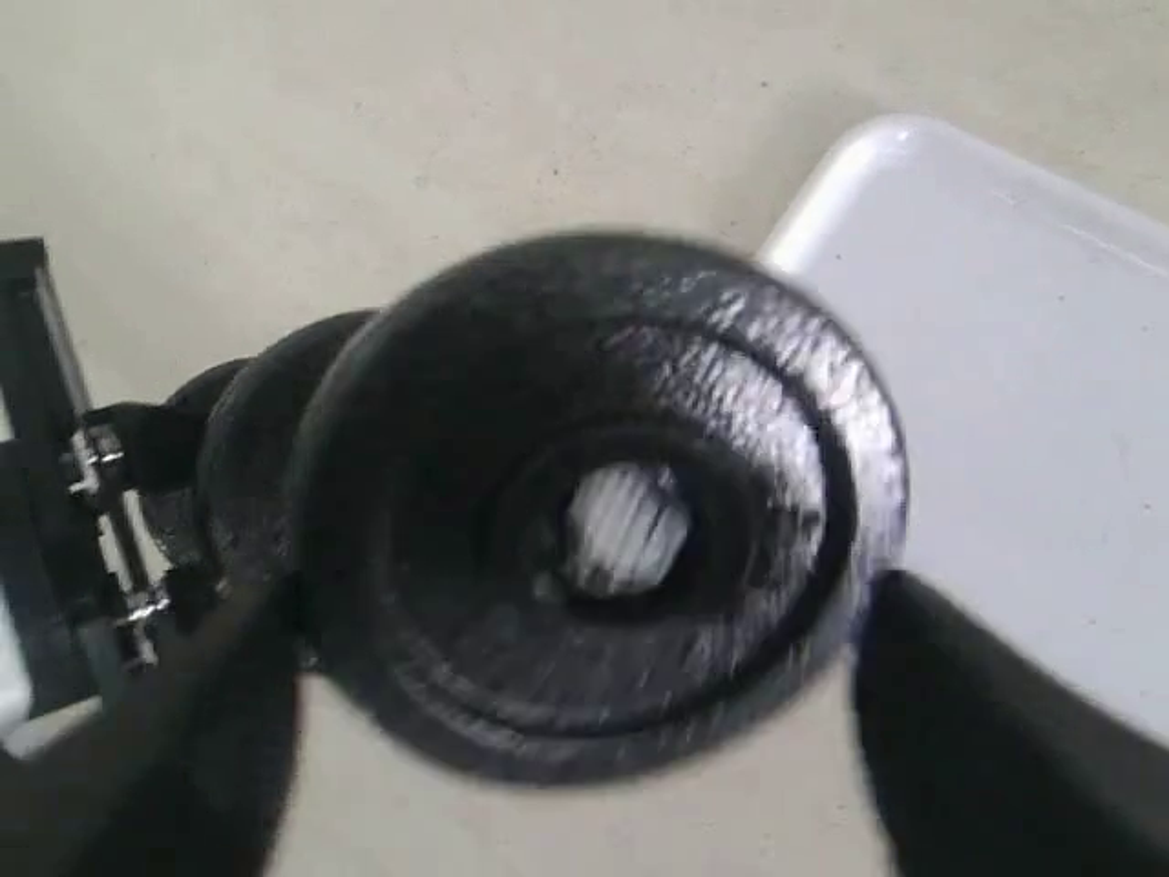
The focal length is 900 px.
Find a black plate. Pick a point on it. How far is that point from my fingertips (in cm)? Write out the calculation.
Where the fingertips would meet: at (592, 654), depth: about 12.0 cm
Black plate: at (603, 512), depth: about 9.9 cm
Ahead = object depth - fingertip depth = 9.9 - 12.0 = -2.1 cm
Right of the fingertips: about 0.1 cm
Down from the fingertips: about -2.1 cm
Total distance = sqrt(ahead^2 + right^2 + down^2) = sqrt((-2.1)^2 + 0.1^2 + (-2.1)^2) = 3.0 cm
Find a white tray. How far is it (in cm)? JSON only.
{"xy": [1023, 331], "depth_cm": 34.1}
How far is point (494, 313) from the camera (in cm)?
9.5
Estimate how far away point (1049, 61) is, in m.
0.355
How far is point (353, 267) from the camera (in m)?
0.436
